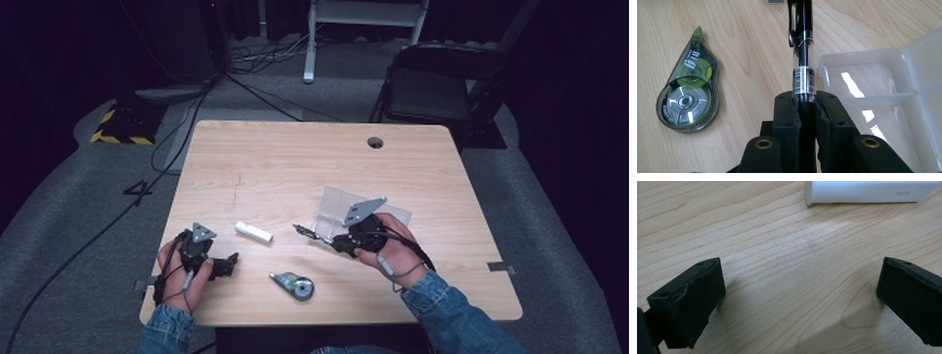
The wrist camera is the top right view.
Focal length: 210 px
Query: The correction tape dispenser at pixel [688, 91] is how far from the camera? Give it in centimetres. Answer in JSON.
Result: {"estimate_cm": 17.6}
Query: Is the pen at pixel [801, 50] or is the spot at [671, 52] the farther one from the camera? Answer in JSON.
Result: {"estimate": "spot at [671, 52]"}
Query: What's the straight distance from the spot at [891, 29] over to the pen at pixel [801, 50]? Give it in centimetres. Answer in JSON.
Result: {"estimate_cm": 14.9}
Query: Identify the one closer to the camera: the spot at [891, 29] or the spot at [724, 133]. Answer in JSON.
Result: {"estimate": "spot at [724, 133]"}
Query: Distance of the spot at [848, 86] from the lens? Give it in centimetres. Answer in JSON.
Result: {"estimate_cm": 19.3}
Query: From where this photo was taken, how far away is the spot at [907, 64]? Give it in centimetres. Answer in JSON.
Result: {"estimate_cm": 20.1}
